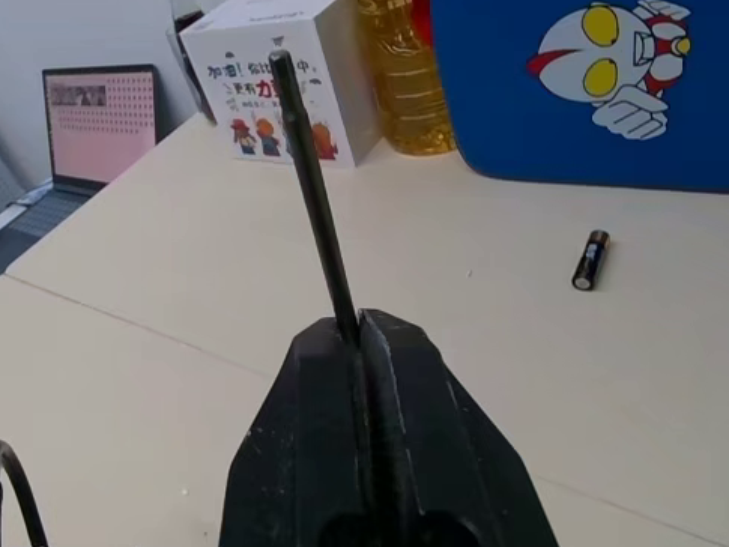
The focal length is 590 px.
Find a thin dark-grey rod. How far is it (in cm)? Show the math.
Pixel: (313, 199)
Opposite edges: (278, 52), (351, 343)
Apparent span = √((351 − 278)² + (343 − 52)²) = 300 px
Real span ≈ 4.4 cm
Depth = focal length × real span / apparent span = 590 × 4.4 / 300 = 8.7 cm
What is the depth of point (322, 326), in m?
0.090
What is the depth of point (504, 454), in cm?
6.6
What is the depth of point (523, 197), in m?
0.452
